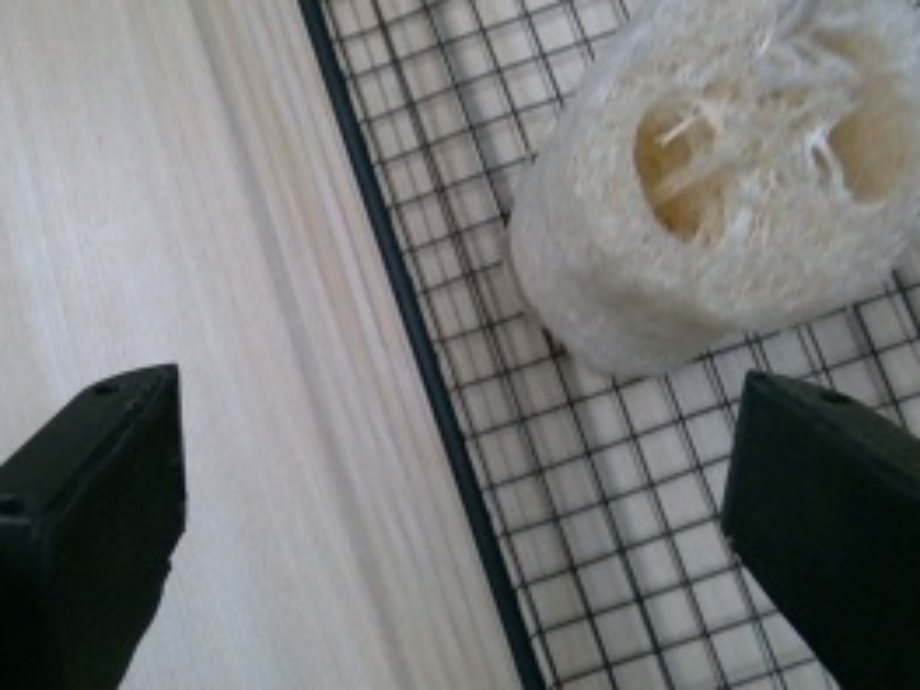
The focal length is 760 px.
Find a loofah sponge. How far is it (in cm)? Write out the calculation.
Pixel: (732, 187)
Endpoints: (613, 39), (860, 297)
Size in the image = sqrt((860 - 613)**2 + (297 - 39)**2) = 357 px
Actual size ~ 5.9 cm
Depth = focal length * actual size / size in the image = 760 * 5.9 / 357 = 12.6 cm
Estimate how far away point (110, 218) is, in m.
0.217
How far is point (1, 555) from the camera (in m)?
0.064
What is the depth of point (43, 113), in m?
0.222
